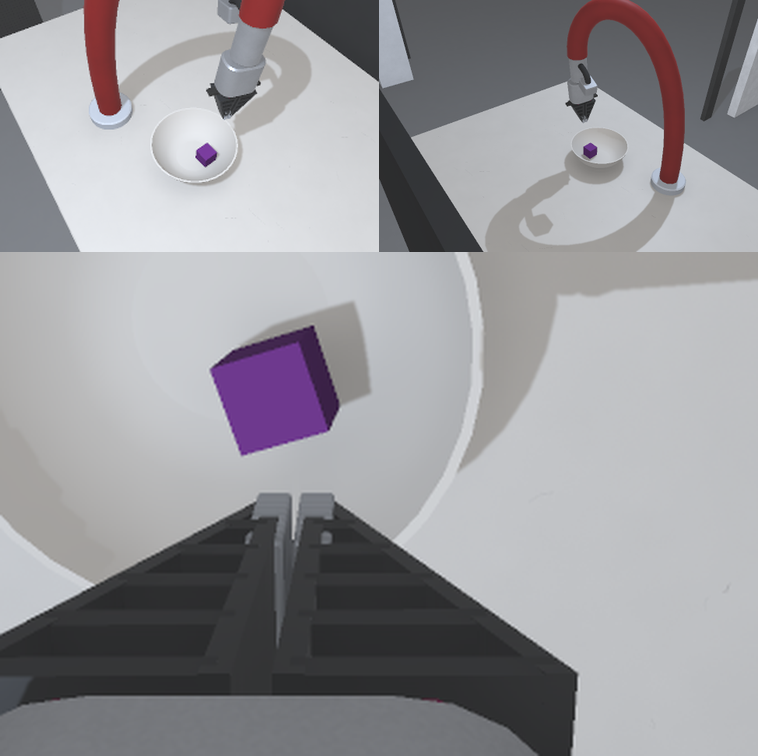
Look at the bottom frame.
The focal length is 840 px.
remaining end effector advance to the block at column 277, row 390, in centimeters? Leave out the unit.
10.3

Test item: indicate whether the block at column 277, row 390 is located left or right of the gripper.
left

